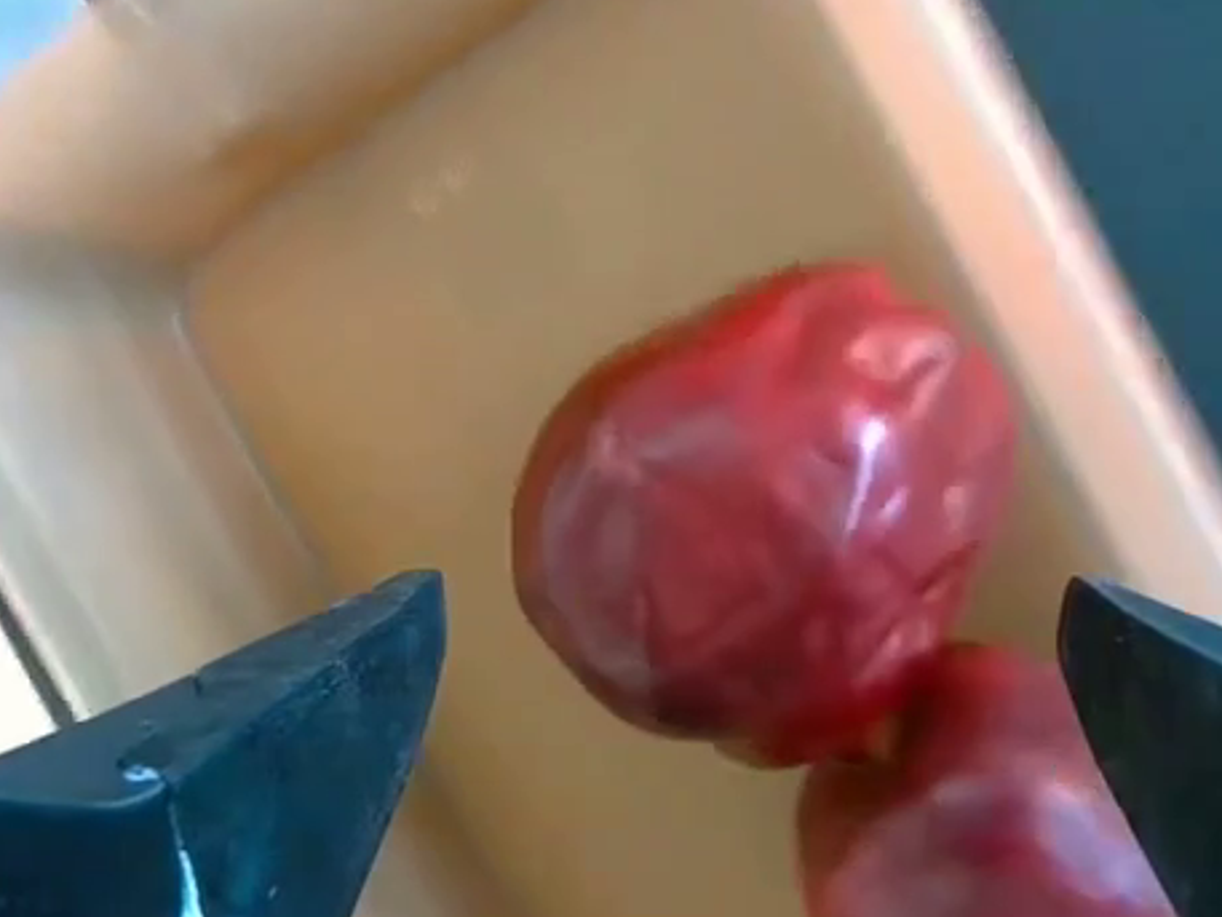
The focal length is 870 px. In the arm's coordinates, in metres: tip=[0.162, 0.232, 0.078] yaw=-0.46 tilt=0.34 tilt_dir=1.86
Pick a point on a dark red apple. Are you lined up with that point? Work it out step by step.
Dark red apple: at (768, 469)
Spot straight below the gripper: (787, 565)
Error right in the image ≈ -0.003 m
Error up in the image ≈ 0.015 m
Image right, in the arm's axes = (cos(yaw), sin(yaw)) = (cos(-0.46), sin(-0.46)) = (0.896, -0.444)
Image up, in the arm's axes = (-sin(yaw), cos(yaw)) = (0.444, 0.896)
Move = error right · image right + error up · image up = -0.003 · (0.896, -0.444) + 0.015 · (0.444, 0.896) = (0.004, 0.015) m
Target = tip + move = (0.162, 0.232) + (0.004, 0.015) = (0.166, 0.247) m
Distance to move = √(0.004² + 0.015²) = 0.016 m
Lined up (within 0.02 m)? 0.016 < 0.02, so yes
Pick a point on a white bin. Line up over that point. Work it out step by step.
White bin: at (252, 271)
Spot straight below the gripper: (787, 565)
Error right in the image ≈ -0.142 m
Error up in the image ≈ 0.058 m
Image right, in the arm's axes = (cos(yaw), sin(yaw)) = (cos(-0.46), sin(-0.46)) = (0.896, -0.444)
Image up, in the arm's axes = (-sin(yaw), cos(yaw)) = (0.444, 0.896)
Move = error right · image right + error up · image up = -0.142 · (0.896, -0.444) + 0.058 · (0.444, 0.896) = (-0.101, 0.115) m
Target = tip + move = (0.162, 0.232) + (-0.101, 0.115) = (0.061, 0.347) m
Distance to move = √((-0.101)² + 0.115²) = 0.153 m
Lined up already (within 0.02 m)? 0.153 ≥ 0.02, so no
